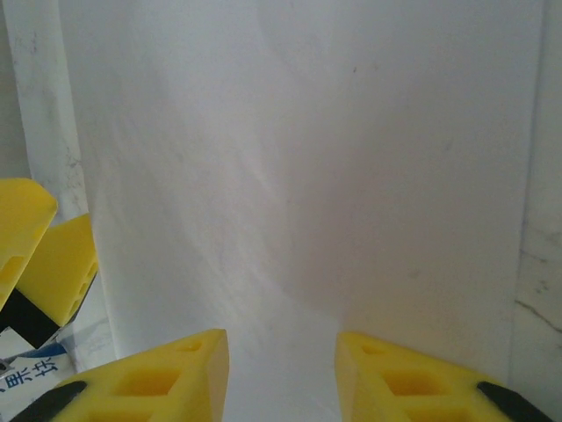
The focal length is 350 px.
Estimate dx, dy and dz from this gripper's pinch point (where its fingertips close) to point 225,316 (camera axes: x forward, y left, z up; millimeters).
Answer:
(40, 22, -4)

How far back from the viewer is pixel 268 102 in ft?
0.31

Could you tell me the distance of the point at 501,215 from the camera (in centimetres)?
6.1

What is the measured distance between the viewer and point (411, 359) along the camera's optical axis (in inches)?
2.86

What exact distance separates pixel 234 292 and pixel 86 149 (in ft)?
0.46

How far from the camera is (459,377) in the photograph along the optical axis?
65mm

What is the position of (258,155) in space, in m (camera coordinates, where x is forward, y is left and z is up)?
(0.101, 0.006, 0.017)

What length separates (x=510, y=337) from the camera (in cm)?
6.4

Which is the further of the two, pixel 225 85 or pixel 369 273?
pixel 225 85

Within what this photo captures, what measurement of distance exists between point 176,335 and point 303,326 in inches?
3.60

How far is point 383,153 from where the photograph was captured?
0.07 meters

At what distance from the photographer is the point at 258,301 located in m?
0.12

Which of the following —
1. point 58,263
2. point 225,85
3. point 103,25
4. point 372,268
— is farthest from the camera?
point 58,263

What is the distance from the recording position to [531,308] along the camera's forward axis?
0.06m

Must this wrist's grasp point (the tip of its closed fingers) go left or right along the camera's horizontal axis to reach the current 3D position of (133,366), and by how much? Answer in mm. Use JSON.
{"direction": "left", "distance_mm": 31}

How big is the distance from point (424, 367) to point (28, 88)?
1.048 feet

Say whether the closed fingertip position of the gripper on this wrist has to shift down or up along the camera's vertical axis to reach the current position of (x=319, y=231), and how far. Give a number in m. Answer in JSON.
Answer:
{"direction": "up", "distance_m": 0.031}

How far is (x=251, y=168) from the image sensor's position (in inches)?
4.11

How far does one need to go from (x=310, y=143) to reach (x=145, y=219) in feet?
0.36

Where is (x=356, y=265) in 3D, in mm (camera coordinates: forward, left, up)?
(85, -19, -13)

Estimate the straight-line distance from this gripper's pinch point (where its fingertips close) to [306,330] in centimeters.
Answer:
1.2

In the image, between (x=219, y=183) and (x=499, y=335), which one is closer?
(x=499, y=335)

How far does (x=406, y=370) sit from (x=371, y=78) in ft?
0.20

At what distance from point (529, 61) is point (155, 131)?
0.410ft

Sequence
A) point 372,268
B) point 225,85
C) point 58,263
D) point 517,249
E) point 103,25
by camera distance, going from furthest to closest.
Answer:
point 58,263 → point 103,25 → point 225,85 → point 372,268 → point 517,249

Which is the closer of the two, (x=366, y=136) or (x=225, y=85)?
(x=366, y=136)

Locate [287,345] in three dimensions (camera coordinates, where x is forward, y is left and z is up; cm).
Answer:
(11.1, -0.2, -4.2)
